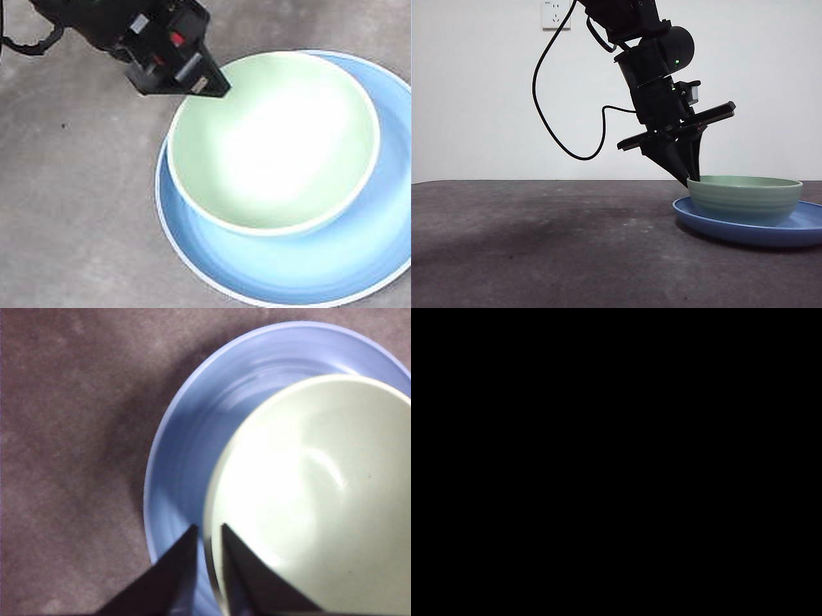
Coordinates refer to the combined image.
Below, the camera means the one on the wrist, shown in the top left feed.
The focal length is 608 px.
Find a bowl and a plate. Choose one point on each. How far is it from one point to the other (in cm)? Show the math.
Bowl: pixel (275, 139), depth ≈ 44.0 cm
Plate: pixel (402, 220), depth ≈ 41.1 cm
Difference across the image ≈ 10.2 cm
Depth difference = 44.0 - 41.1 = 2.9 cm
Straight-line distance = √(difference across the image² + depth difference²) = √(10.2² + 2.9²) = 10.6 cm
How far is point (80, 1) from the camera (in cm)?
32.4
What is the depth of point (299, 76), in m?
0.425
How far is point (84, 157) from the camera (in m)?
0.474
